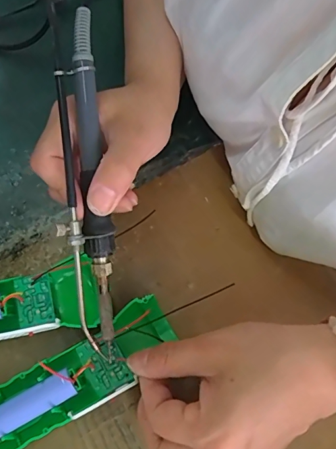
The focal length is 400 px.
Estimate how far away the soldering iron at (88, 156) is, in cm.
23.9
